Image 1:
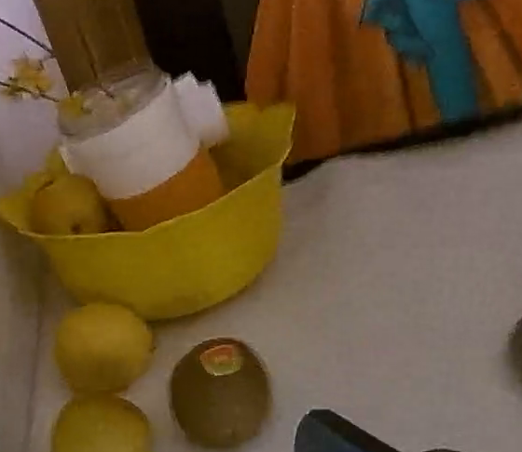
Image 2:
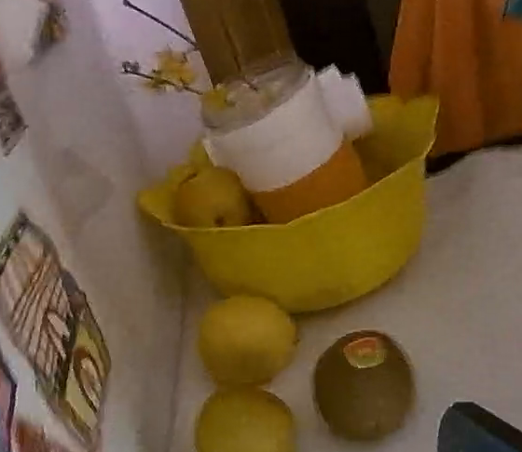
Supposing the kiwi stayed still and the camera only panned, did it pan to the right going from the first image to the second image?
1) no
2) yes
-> 1
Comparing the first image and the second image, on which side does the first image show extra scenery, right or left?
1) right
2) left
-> 1
